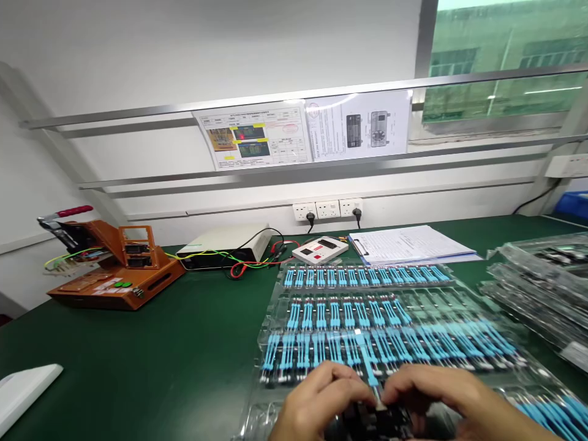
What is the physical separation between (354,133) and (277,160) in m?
0.248

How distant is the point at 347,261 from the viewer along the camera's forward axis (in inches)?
19.95

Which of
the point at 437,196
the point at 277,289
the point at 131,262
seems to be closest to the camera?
the point at 277,289

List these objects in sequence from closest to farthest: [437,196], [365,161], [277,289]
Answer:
[277,289], [365,161], [437,196]

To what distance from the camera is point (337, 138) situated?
0.544 m

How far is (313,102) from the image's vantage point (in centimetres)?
50.9

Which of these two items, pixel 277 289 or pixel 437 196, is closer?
pixel 277 289

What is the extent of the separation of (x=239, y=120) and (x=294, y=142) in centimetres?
16.6

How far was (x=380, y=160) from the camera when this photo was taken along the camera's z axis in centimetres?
63.6

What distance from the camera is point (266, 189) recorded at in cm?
75.8

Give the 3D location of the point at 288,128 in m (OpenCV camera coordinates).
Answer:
(-0.013, -0.339, 0.542)

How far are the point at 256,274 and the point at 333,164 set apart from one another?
533 mm

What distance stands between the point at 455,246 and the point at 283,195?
0.611m

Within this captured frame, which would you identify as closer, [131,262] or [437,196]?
[131,262]

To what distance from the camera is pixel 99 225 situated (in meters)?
0.530

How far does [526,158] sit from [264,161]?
0.902 meters

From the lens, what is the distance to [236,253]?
539 millimetres

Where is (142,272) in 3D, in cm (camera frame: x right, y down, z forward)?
(-39.2, 18.2, 54.4)

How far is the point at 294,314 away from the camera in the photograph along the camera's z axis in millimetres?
363

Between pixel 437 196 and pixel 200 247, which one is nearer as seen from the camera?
pixel 200 247

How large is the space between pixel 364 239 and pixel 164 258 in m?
0.602

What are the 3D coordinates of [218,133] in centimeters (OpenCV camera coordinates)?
(-21.1, -32.9, 57.4)

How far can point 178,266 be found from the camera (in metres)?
0.585
